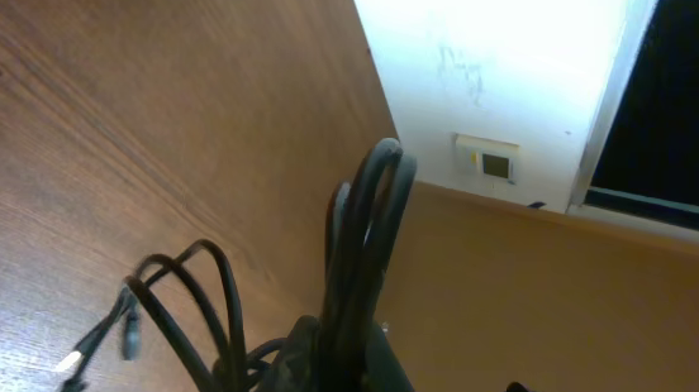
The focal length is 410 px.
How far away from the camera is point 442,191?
1.054m

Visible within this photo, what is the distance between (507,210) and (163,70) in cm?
82.6

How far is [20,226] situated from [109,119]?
0.362 feet

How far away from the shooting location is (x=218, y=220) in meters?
0.505

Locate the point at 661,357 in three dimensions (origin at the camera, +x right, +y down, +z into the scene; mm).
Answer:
(577, 298, 759)

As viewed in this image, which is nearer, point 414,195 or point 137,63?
point 137,63

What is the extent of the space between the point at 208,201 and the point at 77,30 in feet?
0.720

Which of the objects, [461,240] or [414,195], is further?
[414,195]

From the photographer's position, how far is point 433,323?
0.896m

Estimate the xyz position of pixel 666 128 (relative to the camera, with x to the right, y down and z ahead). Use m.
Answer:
(0.562, -0.120, 0.726)

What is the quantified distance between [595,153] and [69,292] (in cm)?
80.6

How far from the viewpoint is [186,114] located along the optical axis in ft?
1.393

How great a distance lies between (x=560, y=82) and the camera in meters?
0.614

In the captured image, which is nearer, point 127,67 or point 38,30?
point 38,30

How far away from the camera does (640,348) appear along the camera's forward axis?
0.774 meters

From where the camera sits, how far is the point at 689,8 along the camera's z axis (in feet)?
1.785

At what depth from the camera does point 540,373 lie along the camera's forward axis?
797mm

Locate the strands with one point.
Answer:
[364, 239]
